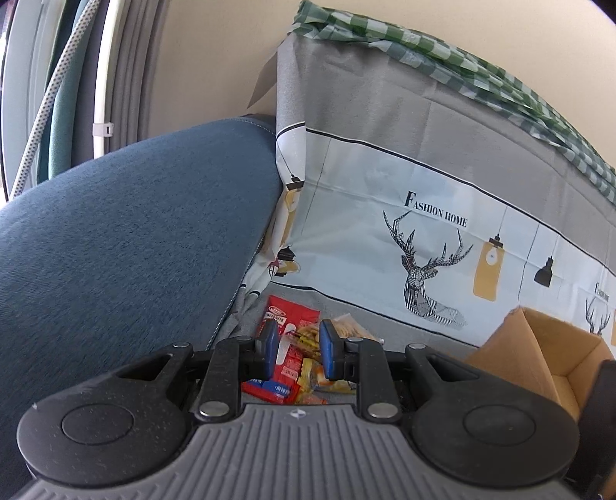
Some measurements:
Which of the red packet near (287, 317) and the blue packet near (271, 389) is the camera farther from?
the red packet

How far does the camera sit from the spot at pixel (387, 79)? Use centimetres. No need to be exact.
42 cm

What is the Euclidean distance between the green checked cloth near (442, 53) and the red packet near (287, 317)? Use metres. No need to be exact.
0.51 m

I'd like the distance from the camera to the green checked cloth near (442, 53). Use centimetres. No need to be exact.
36 cm

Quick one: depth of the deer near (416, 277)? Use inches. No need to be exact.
19 in

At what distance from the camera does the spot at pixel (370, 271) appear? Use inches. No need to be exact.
19 in

